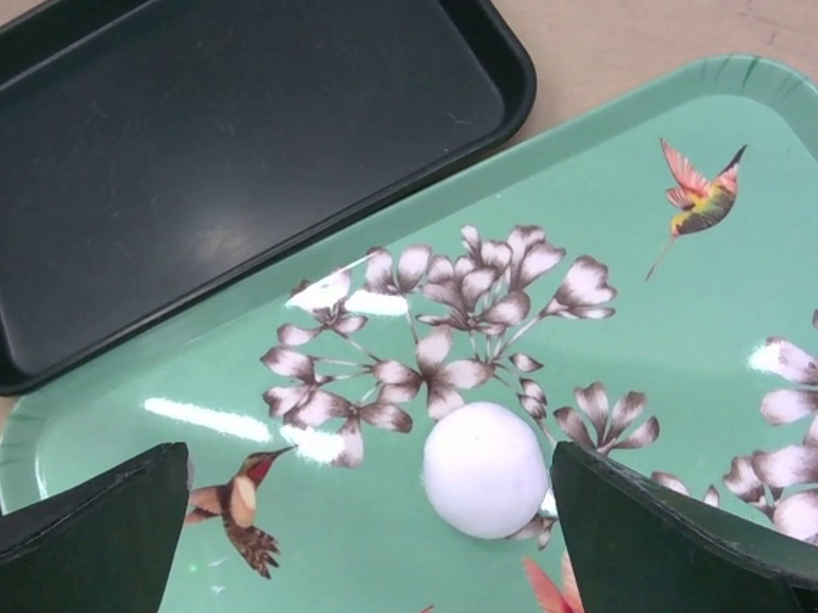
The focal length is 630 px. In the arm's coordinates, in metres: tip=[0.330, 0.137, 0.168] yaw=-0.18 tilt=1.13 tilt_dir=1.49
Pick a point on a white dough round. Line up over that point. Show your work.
White dough round: pixel (484, 465)
Going straight down, the gripper lands at: (434, 503)
Gap right in the image: about 0.024 m
Gap up in the image: about 0.015 m
Image right, in the arm's axes = (cos(yaw), sin(yaw)) = (cos(-0.18), sin(-0.18)) = (0.984, -0.179)
Image up, in the arm's axes = (-sin(yaw), cos(yaw)) = (0.179, 0.984)
Move = gap right * image right + gap up * image up = 0.024 * (0.984, -0.179) + 0.015 * (0.179, 0.984) = (0.026, 0.010) m
Target = tip + move = (0.330, 0.137) + (0.026, 0.010) = (0.356, 0.147) m
Length of the move = sqrt(0.026^2 + 0.010^2) = 0.028 m
Lined up already (within 0.02 m)? 0.028 >= 0.02, so no
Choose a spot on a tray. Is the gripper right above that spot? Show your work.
Tray: pixel (725, 369)
Going straight down, the gripper lands at: (434, 503)
Gap right in the image: about 0.132 m
Gap up in the image: about 0.058 m
Image right, in the arm's axes = (cos(yaw), sin(yaw)) = (cos(-0.18), sin(-0.18)) = (0.984, -0.179)
Image up, in the arm's axes = (-sin(yaw), cos(yaw)) = (0.179, 0.984)
Move = gap right * image right + gap up * image up = 0.132 * (0.984, -0.179) + 0.058 * (0.179, 0.984) = (0.140, 0.033) m
Target = tip + move = (0.330, 0.137) + (0.140, 0.033) = (0.470, 0.170) m
Length of the move = sqrt(0.140^2 + 0.033^2) = 0.144 m
Lined up (within 0.02 m)? 0.144 >= 0.02, so no
